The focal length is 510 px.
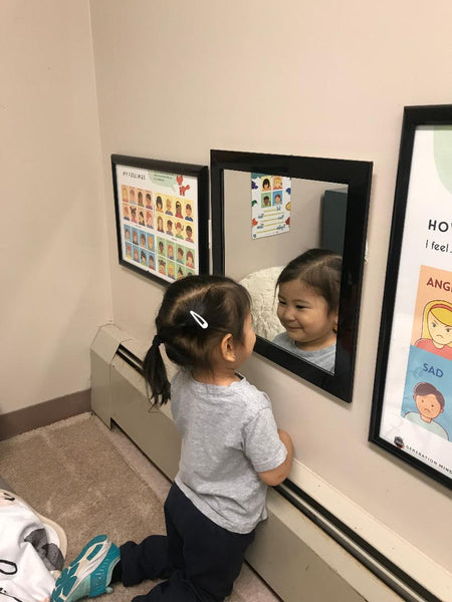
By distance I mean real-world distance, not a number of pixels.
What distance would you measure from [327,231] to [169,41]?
783 millimetres

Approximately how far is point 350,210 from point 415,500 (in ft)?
1.93

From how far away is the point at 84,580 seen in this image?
4.39 ft

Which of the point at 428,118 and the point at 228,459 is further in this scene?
the point at 228,459

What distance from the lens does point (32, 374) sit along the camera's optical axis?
2031mm

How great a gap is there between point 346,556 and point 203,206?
3.08ft

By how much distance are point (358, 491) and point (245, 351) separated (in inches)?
16.0

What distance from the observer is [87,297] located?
6.86 feet

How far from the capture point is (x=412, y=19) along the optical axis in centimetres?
82

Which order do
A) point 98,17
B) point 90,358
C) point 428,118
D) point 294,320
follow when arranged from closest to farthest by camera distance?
point 428,118 < point 294,320 < point 98,17 < point 90,358

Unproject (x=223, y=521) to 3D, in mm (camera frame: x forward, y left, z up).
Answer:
(1236, 6, -536)

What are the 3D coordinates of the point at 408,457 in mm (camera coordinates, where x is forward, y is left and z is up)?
(987, -354, -303)

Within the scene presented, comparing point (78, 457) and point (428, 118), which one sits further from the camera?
point (78, 457)

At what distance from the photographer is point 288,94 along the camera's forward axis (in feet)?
3.53

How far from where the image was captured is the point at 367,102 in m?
0.92

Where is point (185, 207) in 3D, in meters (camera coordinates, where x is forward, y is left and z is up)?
(1.50, 0.12, 0.28)

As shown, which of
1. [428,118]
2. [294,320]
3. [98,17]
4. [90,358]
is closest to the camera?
[428,118]

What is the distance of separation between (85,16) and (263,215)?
1.14 meters

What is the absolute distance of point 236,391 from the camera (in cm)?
116

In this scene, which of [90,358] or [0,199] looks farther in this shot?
[90,358]

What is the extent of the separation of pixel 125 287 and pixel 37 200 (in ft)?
1.50

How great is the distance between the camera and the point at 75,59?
181 centimetres

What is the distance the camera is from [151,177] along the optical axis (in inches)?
64.2
